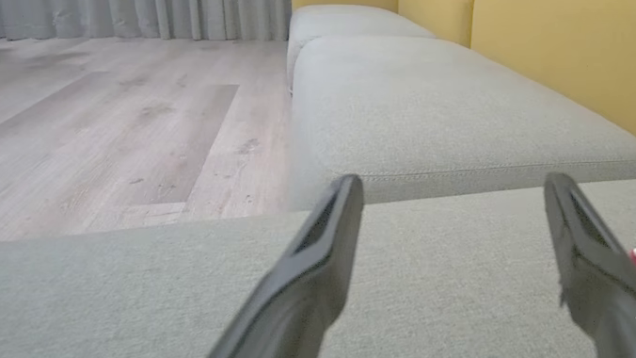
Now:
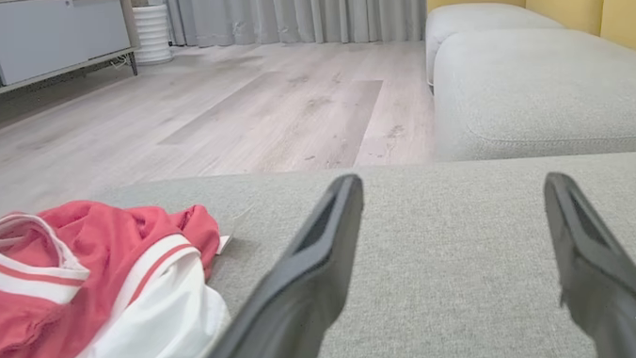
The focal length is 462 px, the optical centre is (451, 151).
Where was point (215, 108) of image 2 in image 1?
[17, 118]
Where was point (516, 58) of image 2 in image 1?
[379, 72]
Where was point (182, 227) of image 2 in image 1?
out of view
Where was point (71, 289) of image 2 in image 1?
out of view
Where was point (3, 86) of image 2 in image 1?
out of view
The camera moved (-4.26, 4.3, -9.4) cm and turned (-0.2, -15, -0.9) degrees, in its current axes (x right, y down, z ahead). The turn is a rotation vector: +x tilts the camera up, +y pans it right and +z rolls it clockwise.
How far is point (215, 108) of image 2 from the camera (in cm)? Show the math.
Match in image 1: (17, 118)
Lens distortion: too large to triangulate
Depth by eye ≈ 199.1 cm
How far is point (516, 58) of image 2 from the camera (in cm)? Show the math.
Match in image 1: (379, 72)
Lens distortion: small
Corrected for the turn = (379, 72) rotated by (0.2, 15, 0.9) degrees = (502, 71)
Shift in x = 502 − 516 = -14 px
Pixels from centre = 502 − 451 = 51 px
Depth = (focal length × move right − pixels from centre × move ahead) ÷ shift = (462 × (-4.26) − 51 × (-9.4)) ÷ (-14) = (-1968.12 − (-479.4)) ÷ (-14) = -1488.72 ÷ (-14) = 106.3 cm
